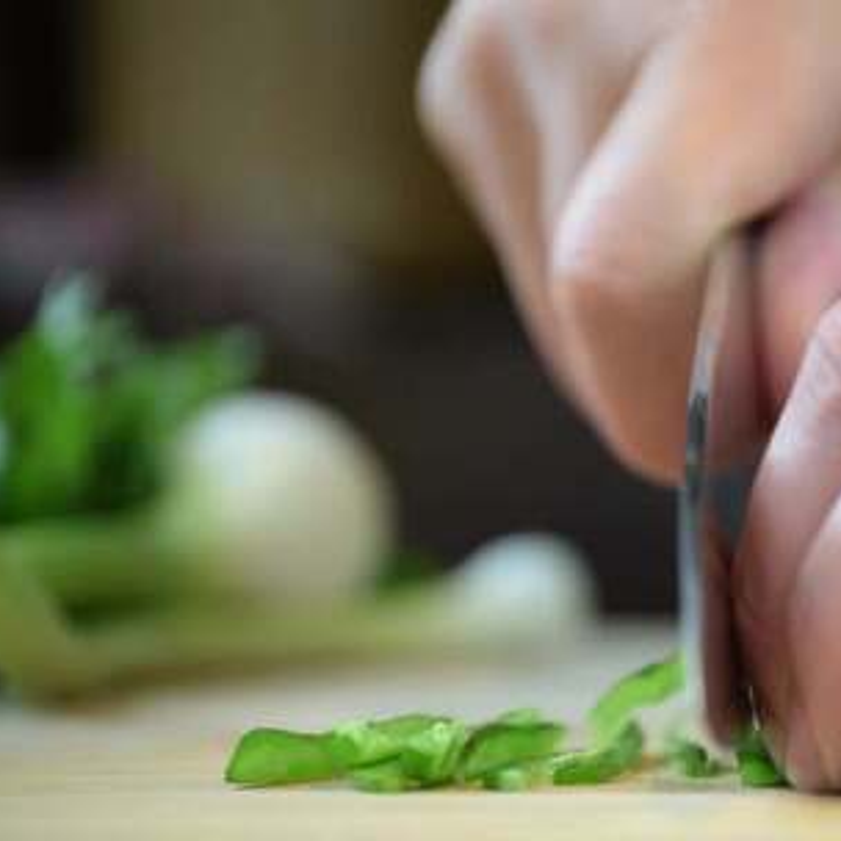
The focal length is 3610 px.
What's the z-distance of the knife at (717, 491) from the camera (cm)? 53.1cm.
